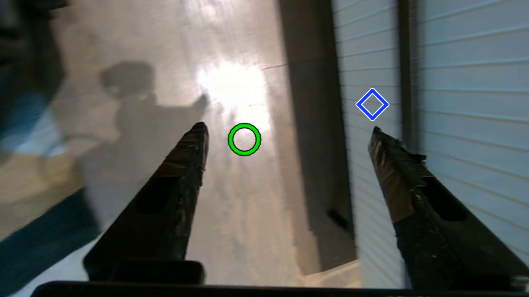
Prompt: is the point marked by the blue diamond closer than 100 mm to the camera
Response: no

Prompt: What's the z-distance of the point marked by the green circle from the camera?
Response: About 512 mm from the camera.

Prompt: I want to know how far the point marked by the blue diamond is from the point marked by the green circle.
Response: My estimate is 243 mm.

